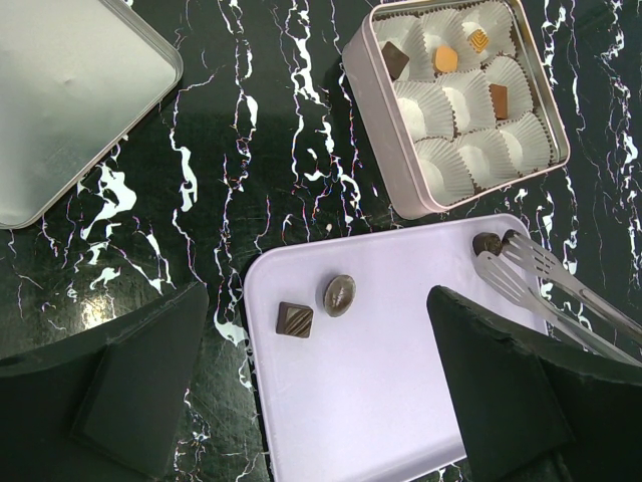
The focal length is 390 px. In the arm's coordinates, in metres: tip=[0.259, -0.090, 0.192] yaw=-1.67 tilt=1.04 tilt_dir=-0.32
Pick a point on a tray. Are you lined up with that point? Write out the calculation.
Tray: pixel (381, 402)
Going straight down, the gripper lands at: (244, 295)
Error right in the image ≈ 0.128 m
Error up in the image ≈ -0.095 m
Image right, in the arm's axes = (cos(yaw), sin(yaw)) = (cos(-1.67), sin(-1.67)) = (-0.099, -0.995)
Image up, in the arm's axes = (-sin(yaw), cos(yaw)) = (0.995, -0.099)
Move = error right * image right + error up * image up = 0.128 * (-0.099, -0.995) + (-0.095) * (0.995, -0.099) = (-0.107, -0.118) m
Target = tip + move = (0.259, -0.090) + (-0.107, -0.118) = (0.152, -0.208) m
Length of the move = sqrt((-0.107)^2 + (-0.118)^2) = 0.159 m
Lined up (within 0.02 m)? 0.159 >= 0.02, so no
